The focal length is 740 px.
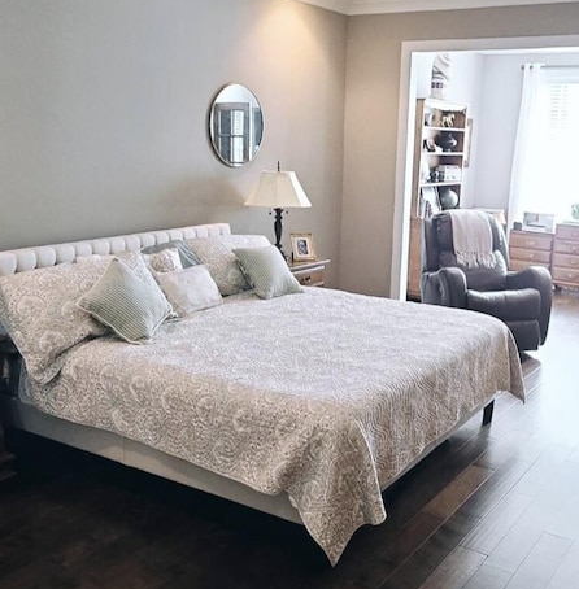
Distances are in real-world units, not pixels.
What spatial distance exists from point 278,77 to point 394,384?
3172mm

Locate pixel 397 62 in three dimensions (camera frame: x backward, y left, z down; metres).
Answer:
(-5.78, -0.86, -1.83)

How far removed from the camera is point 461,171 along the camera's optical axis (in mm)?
8032

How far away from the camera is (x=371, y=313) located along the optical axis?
402cm

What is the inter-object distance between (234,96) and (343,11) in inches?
59.3

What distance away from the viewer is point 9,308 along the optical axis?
10.9ft

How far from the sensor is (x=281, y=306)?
4.13m

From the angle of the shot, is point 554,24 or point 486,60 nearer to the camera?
point 554,24

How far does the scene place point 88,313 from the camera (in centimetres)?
338

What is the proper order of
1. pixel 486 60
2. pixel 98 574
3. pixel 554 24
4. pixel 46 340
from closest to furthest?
pixel 98 574
pixel 46 340
pixel 554 24
pixel 486 60

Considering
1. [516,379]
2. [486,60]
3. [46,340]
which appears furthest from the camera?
[486,60]

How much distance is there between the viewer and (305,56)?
561cm

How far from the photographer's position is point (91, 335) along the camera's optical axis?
3.38 meters

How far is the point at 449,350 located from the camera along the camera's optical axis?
3394 millimetres

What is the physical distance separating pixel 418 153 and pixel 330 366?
4.47 metres

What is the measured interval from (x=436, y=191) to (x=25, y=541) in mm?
5975

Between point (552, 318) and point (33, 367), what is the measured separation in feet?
16.4

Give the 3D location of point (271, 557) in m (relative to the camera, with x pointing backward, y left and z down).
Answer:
(-2.80, 0.06, 1.00)

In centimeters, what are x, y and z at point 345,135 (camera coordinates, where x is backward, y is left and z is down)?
(-616, -48, -133)

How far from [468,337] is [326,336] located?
2.32 feet

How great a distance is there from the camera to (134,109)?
14.2ft

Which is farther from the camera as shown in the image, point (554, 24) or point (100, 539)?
point (554, 24)

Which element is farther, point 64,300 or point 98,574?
point 64,300
